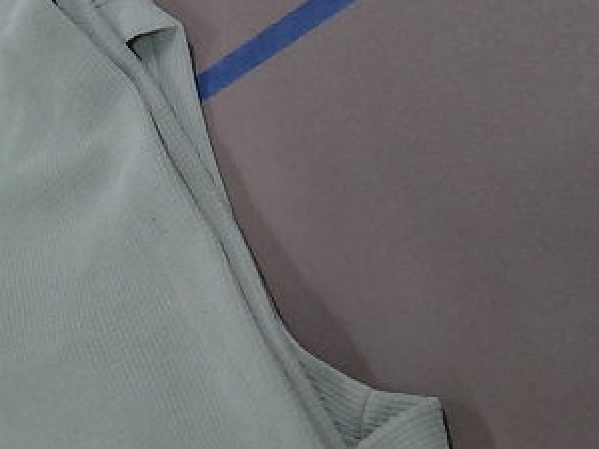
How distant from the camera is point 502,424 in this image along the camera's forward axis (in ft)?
0.777

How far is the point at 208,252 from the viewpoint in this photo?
288mm

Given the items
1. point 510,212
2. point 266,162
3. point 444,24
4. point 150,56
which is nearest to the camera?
point 510,212

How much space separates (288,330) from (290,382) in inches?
0.73

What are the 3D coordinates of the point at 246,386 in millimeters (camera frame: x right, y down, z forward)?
(-16, 48, 272)

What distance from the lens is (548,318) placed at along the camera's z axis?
237 millimetres

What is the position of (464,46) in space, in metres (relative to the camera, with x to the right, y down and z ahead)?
(0.047, -0.051, 0.267)

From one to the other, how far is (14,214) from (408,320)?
15.6cm

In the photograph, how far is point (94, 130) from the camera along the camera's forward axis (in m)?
0.320

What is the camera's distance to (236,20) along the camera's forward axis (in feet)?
1.014

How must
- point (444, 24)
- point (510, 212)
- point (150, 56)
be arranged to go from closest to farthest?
point (510, 212) < point (444, 24) < point (150, 56)

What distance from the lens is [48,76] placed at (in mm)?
336

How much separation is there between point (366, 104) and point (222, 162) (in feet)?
0.173

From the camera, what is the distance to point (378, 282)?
264 millimetres

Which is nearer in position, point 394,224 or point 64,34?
point 394,224

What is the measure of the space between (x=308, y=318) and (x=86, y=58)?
0.409 ft

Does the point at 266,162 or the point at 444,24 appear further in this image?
the point at 266,162

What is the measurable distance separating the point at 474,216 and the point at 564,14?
60mm

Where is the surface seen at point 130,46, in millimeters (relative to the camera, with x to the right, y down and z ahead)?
(-58, -61, 326)

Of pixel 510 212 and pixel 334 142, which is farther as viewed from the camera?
pixel 334 142

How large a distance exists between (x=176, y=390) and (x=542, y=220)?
123mm

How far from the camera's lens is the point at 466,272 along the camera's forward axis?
0.823 feet

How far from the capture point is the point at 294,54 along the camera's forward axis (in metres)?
0.295
